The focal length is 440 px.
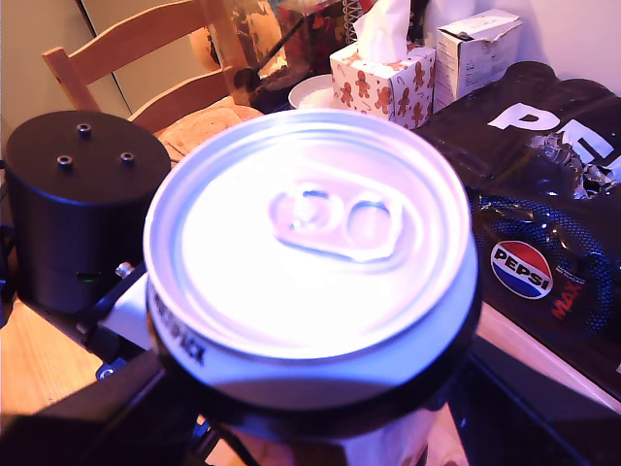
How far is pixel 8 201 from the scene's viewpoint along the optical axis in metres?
0.19

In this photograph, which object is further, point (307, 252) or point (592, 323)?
point (592, 323)

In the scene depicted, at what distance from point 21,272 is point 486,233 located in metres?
0.36

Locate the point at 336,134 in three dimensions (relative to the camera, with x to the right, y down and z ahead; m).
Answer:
(0.004, -0.024, 0.103)

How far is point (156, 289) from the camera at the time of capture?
76 mm

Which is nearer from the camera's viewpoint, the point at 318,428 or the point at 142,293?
the point at 318,428

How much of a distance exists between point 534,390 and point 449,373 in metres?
0.02

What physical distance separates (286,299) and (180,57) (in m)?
2.06

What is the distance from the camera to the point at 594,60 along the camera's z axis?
52.5 cm

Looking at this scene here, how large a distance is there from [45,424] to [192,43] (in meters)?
1.19

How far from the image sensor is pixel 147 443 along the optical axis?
0.09 m

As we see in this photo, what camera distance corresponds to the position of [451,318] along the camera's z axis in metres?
0.08

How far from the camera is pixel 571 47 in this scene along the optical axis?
0.54m

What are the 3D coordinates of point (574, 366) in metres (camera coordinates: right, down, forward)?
(0.233, 0.119, 0.399)

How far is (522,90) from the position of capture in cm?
51.0

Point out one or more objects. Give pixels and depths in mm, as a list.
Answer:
- gingerbread tissue box (375, 79): 584 mm
- top can (310, 233): 85 mm
- black shrink-wrapped Pepsi pack (543, 193): 390 mm

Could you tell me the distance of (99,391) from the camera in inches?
3.40

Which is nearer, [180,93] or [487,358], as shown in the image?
[487,358]
